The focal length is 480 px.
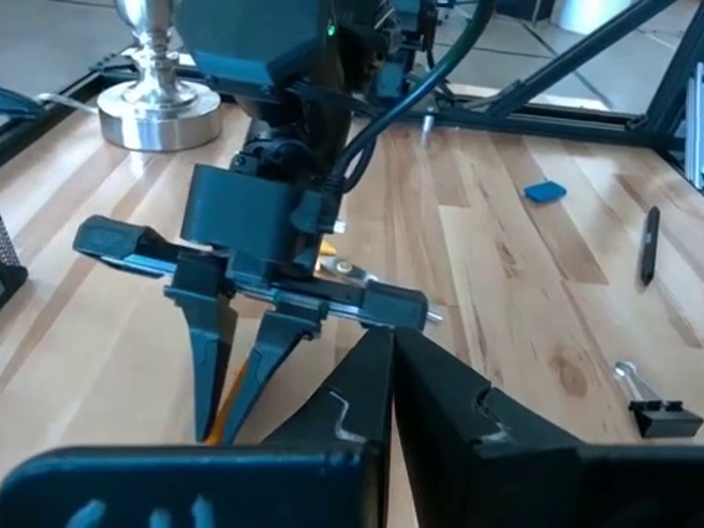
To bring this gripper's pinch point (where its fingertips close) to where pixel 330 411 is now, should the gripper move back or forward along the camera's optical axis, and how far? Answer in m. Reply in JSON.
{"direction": "back", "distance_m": 0.043}

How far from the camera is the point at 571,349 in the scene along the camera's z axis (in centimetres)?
32.2

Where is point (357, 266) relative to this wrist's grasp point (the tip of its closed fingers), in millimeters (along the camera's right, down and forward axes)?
(-7, -18, 263)

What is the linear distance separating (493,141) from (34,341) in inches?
20.58

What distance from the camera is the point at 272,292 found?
24.9 centimetres

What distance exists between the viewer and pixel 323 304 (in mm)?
252

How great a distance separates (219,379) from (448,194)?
0.317m

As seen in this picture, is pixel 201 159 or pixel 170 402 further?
pixel 201 159

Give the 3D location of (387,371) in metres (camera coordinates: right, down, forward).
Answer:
(0.006, 0.018, 0.081)

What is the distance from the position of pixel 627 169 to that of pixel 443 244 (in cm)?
31.8

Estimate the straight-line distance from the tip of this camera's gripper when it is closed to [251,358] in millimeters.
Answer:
149

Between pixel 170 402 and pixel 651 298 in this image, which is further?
pixel 651 298

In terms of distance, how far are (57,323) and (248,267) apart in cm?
15.0

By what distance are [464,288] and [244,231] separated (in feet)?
0.686

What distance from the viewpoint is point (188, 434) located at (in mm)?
249

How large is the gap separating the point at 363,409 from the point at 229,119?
0.559 metres

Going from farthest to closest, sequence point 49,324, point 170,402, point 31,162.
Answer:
point 31,162 > point 49,324 > point 170,402

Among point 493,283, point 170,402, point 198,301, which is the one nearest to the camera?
point 198,301

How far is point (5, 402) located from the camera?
253 millimetres

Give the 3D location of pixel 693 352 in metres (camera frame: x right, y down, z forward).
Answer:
(0.242, 0.063, 0.330)

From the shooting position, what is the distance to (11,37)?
10.722ft

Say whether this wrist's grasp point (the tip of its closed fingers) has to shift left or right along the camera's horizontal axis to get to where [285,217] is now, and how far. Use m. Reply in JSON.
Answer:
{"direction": "left", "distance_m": 0.040}

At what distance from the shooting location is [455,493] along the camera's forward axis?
0.214ft

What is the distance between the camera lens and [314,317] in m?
0.258

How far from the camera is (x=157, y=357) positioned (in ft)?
0.939

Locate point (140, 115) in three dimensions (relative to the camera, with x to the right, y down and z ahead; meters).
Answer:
(-0.212, -0.149, 0.477)

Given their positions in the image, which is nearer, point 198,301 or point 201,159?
point 198,301
